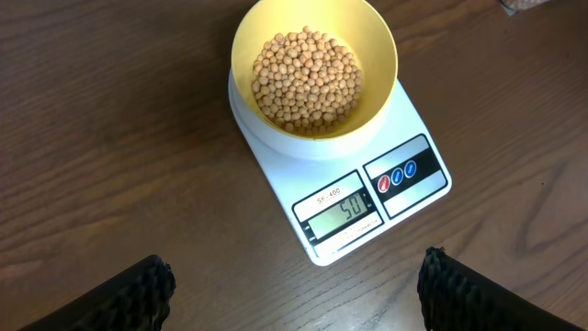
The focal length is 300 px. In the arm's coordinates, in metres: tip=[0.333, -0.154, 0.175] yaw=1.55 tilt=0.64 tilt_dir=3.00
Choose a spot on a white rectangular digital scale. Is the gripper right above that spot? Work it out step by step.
White rectangular digital scale: at (303, 188)
Spot straight below the gripper: (277, 239)
Offset right in the image ≈ 0.020 m
Offset up in the image ≈ 0.044 m
Image right, in the arm's axes = (cos(yaw), sin(yaw)) = (cos(1.55), sin(1.55)) = (0.021, 1.000)
Image up, in the arm's axes = (-sin(yaw), cos(yaw)) = (-1.000, 0.021)
Move = offset right · image right + offset up · image up = 0.020 · (0.021, 1.000) + 0.044 · (-1.000, 0.021) = (-0.044, 0.021) m
New position = tip + move = (0.333, -0.154) + (-0.044, 0.021) = (0.289, -0.133) m
Length of the move = √((-0.044)² + 0.021²) = 0.049 m
Lined up (within 0.02 m)? 0.049 ≥ 0.02, so no
